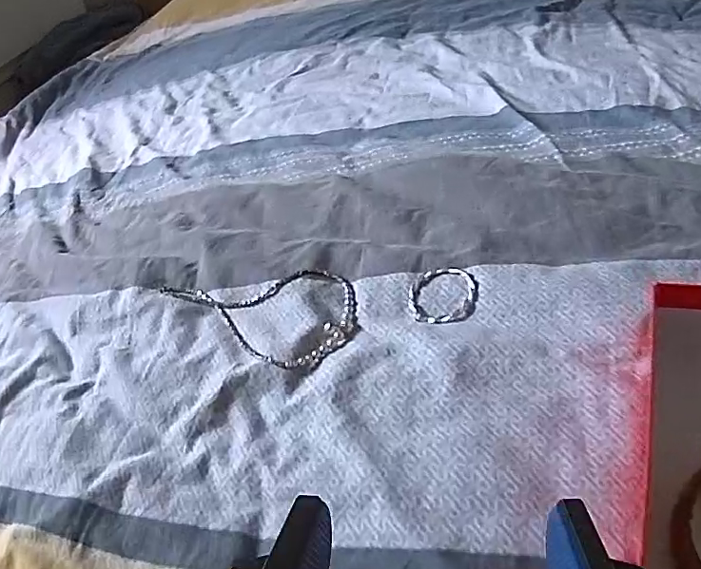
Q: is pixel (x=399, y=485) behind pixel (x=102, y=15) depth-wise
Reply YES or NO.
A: NO.
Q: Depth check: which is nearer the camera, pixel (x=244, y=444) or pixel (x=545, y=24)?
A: pixel (x=244, y=444)
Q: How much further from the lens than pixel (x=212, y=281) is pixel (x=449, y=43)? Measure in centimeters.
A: 34.3
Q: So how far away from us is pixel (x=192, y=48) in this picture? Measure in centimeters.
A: 113.0
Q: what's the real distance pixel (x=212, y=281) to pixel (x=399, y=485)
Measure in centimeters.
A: 22.6
